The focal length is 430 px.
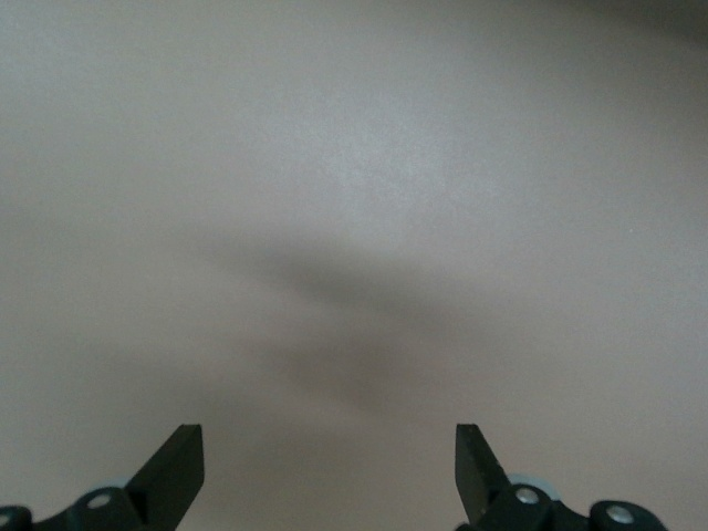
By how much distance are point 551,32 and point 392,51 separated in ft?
0.43

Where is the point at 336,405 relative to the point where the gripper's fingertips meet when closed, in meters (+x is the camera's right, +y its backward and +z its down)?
(-0.009, -0.238, 0.065)

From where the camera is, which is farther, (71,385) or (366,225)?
(71,385)

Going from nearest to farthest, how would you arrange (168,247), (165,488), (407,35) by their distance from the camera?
1. (165,488)
2. (407,35)
3. (168,247)

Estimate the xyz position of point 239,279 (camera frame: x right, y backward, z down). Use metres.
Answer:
(-0.107, -0.391, 0.008)

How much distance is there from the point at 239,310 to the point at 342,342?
0.10 meters

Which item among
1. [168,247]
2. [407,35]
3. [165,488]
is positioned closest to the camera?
[165,488]

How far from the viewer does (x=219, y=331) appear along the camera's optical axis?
39.8cm

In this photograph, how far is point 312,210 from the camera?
1.247 ft

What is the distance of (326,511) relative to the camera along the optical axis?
41.7 centimetres

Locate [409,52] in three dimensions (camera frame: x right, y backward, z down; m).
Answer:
(0.044, -0.360, -0.184)

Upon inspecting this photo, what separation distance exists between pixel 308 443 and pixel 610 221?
34.0cm

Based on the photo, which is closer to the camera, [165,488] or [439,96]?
[165,488]

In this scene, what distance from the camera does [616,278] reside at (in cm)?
37.7

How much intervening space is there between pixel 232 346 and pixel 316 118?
0.22 meters

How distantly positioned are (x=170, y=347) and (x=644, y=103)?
47.0 centimetres

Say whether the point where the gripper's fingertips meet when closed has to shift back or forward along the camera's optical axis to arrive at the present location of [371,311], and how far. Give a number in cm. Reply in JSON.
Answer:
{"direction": "forward", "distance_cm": 22.5}

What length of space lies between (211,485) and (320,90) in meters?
0.39

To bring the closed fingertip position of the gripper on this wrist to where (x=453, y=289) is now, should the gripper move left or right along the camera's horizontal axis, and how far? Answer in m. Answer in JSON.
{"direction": "right", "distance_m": 0.096}

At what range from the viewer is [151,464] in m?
0.12

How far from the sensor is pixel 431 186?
37.3 centimetres

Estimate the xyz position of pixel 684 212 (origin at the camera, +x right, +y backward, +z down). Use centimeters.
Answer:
(28.2, -36.7, -5.0)

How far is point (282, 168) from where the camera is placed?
376 millimetres

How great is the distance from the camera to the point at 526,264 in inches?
14.91

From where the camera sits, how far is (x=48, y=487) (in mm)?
426

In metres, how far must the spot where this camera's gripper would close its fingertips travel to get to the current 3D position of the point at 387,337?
0.23

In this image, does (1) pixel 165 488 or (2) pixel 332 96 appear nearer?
(1) pixel 165 488
